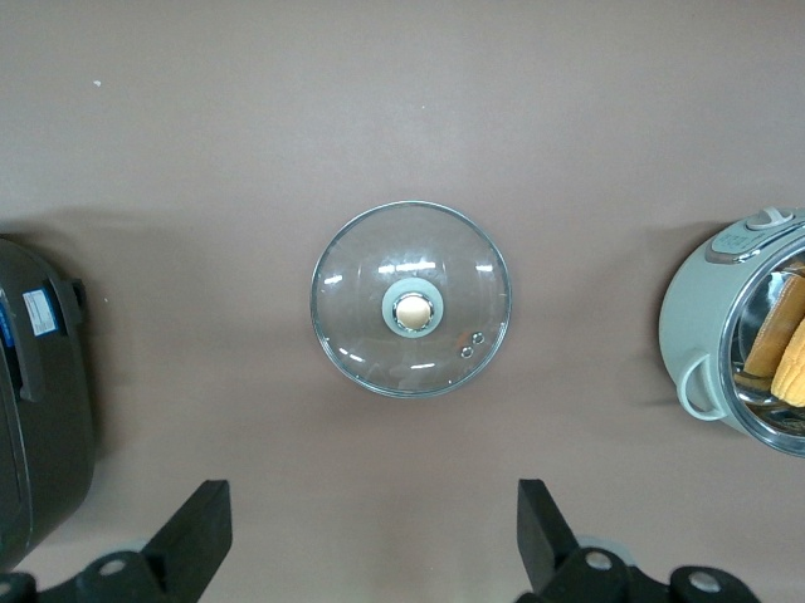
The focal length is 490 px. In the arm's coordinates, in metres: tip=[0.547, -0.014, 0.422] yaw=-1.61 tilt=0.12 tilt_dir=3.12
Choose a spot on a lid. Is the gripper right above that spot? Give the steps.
Lid: at (411, 292)
Spot straight below the gripper: (396, 288)
Gap right in the image ≈ 0.017 m
Gap up in the image ≈ -0.003 m
Image right, in the arm's axes = (cos(yaw), sin(yaw)) = (cos(-1.61), sin(-1.61)) = (-0.039, -0.999)
Image up, in the arm's axes = (-sin(yaw), cos(yaw)) = (0.999, -0.039)
Move = gap right × image right + gap up × image up = 0.017 × (-0.039, -0.999) + (-0.003) × (0.999, -0.039) = (-0.004, -0.017) m
Goal = tip + move = (0.547, -0.014) + (-0.004, -0.017) = (0.543, -0.031) m
Length of the move = √((-0.004)² + (-0.017)²) = 0.017 m
Lined up (within 0.02 m)? 0.017 < 0.02, so yes
